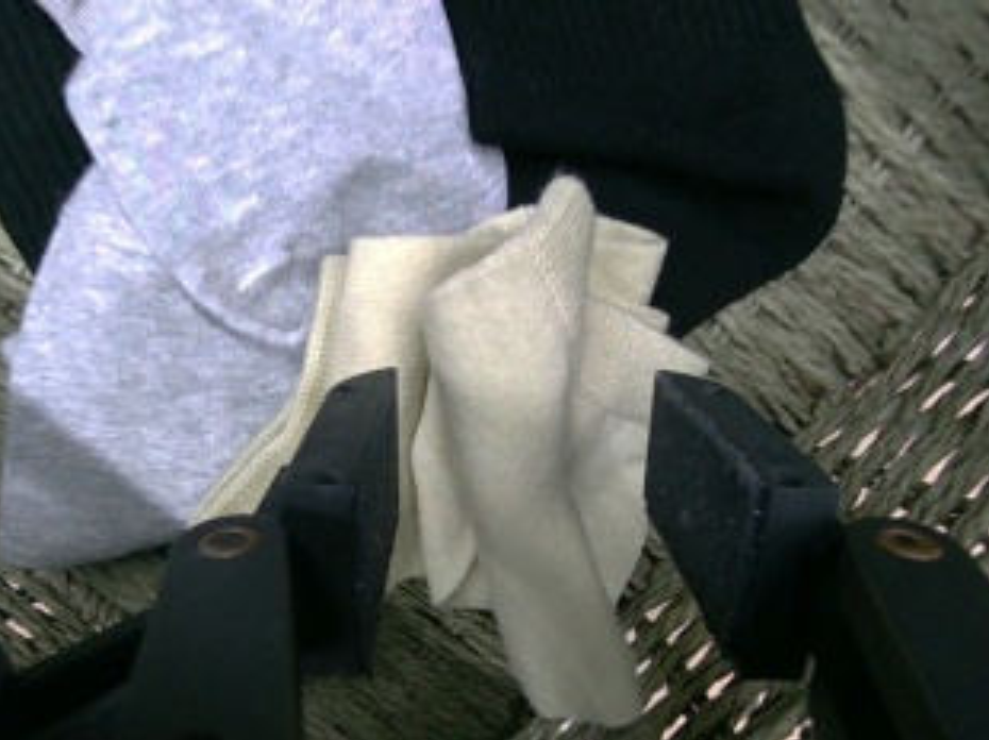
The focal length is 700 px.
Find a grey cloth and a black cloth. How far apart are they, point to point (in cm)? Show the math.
Grey cloth: at (269, 113), depth ≈ 13.2 cm
Black cloth: at (671, 100), depth ≈ 14.8 cm
Difference across the image ≈ 8.2 cm
Depth difference = 14.8 - 13.2 = 1.6 cm
Total distance = √(difference across the image² + depth difference²) = √(8.2² + 1.6²) = 8.4 cm
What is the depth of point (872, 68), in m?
0.158
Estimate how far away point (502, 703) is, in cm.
17.4
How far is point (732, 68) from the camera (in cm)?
14.9
